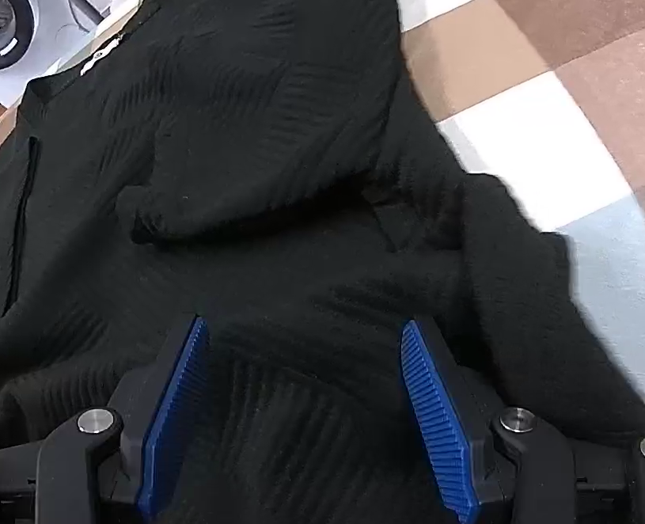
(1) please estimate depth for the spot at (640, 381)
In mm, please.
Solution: Around 128 mm
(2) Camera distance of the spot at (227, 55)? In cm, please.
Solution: Around 28 cm
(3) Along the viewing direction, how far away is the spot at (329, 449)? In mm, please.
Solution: Around 153 mm
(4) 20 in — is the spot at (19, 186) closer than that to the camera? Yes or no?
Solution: Yes
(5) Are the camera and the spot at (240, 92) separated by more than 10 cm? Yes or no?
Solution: Yes
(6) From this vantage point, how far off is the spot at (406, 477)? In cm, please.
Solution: Around 14 cm
